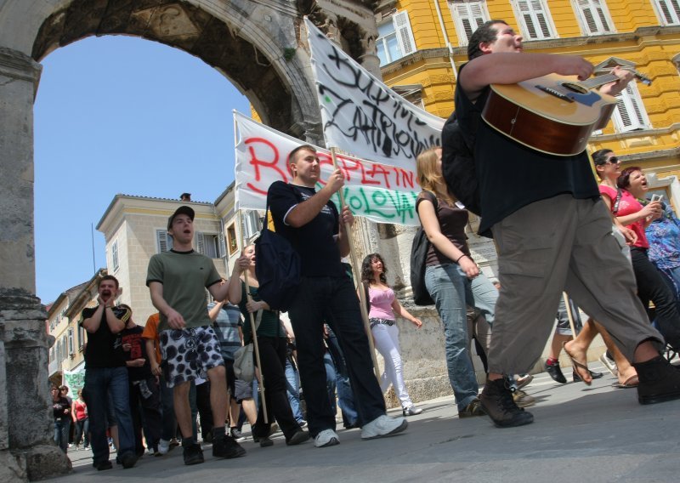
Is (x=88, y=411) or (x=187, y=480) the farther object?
(x=88, y=411)

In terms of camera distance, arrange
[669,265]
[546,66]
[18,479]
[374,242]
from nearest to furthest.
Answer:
[546,66] → [18,479] → [669,265] → [374,242]

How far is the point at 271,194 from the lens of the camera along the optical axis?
13.2ft

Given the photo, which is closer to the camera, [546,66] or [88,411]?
[546,66]

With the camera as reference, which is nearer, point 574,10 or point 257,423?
point 257,423

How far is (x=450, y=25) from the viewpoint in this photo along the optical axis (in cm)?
2302

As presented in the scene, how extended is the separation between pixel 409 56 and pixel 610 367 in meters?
17.9

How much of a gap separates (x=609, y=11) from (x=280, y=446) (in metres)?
24.8

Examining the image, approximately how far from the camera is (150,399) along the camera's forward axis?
277 inches

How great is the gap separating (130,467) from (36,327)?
143 cm

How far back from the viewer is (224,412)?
4.40 m

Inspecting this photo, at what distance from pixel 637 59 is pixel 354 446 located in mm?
24418

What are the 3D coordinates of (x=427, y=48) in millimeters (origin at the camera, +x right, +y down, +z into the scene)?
(3117, -6889, 22016)

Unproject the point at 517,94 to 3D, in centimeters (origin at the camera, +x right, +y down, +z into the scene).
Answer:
(81, -67, 280)

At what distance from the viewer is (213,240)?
37.7 meters

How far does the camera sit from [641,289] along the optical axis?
4.87 metres

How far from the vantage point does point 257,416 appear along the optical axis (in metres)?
5.66

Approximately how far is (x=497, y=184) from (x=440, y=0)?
74.5 feet

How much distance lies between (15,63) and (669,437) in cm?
646

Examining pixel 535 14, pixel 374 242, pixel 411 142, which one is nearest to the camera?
pixel 411 142

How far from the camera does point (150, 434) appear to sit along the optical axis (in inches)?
275

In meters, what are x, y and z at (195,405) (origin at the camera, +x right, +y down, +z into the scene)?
(-1.70, 1.93, 7.25)

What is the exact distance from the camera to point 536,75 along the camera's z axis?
275 cm
